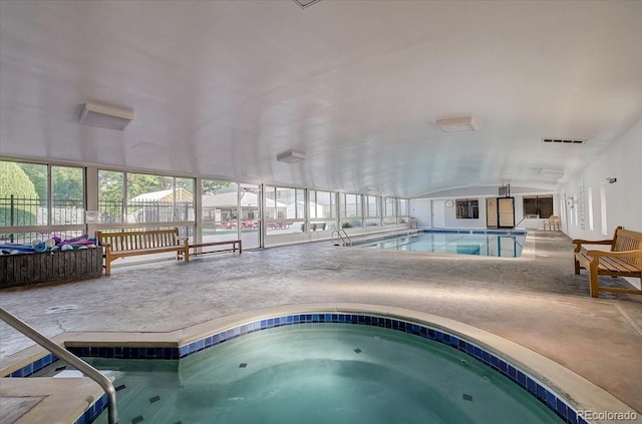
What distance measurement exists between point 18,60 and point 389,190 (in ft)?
46.7

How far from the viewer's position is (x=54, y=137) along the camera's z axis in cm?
445

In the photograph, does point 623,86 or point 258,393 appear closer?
point 258,393

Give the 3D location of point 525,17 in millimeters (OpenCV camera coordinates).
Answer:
(1405, -1339, 2070)

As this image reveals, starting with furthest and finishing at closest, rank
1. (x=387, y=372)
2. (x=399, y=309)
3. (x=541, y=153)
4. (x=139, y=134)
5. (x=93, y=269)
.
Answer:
1. (x=541, y=153)
2. (x=93, y=269)
3. (x=139, y=134)
4. (x=399, y=309)
5. (x=387, y=372)

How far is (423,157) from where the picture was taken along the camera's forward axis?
25.1ft

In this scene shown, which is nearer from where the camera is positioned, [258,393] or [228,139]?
[258,393]

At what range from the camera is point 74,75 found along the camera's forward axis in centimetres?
273

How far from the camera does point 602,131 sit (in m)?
4.40

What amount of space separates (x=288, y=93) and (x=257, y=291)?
2603 millimetres

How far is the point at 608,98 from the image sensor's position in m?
3.22

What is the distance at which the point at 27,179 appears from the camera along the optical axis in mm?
5605

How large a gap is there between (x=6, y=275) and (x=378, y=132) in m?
6.30

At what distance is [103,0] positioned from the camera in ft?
6.09

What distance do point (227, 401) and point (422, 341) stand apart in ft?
5.97

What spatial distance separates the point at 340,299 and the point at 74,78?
354 centimetres

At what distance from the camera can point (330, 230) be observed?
1318 centimetres

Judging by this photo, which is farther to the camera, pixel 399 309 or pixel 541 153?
pixel 541 153

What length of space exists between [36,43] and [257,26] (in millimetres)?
1643

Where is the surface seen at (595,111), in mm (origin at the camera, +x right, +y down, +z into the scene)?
(3302, -1207, 3621)

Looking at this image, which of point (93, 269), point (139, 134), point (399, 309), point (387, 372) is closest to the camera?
point (387, 372)

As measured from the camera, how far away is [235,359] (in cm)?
277

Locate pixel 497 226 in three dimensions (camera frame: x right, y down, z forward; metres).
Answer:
(10.83, 0.86, 18.52)
